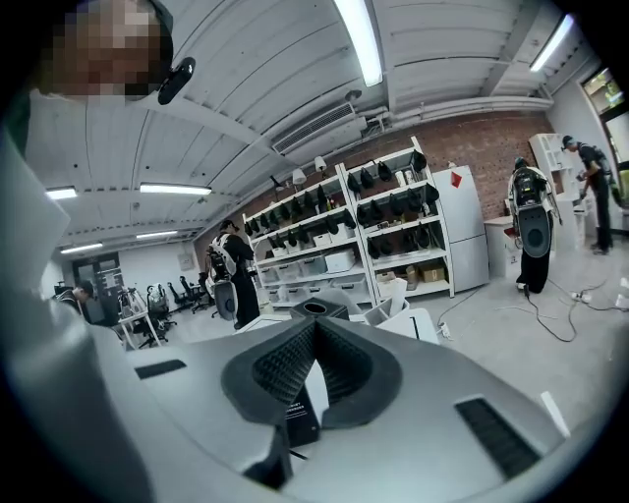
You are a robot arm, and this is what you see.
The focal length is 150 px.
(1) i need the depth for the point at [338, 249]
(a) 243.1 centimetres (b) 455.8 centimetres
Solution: a
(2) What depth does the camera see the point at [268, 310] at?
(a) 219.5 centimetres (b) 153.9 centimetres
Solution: a
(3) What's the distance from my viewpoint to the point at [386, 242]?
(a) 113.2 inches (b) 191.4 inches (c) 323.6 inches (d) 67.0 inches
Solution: d
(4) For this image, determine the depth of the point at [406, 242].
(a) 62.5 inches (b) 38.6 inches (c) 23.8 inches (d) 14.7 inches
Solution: a
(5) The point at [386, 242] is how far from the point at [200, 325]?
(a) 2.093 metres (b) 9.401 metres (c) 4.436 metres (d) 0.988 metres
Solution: c
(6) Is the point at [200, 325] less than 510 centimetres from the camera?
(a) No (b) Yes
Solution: b
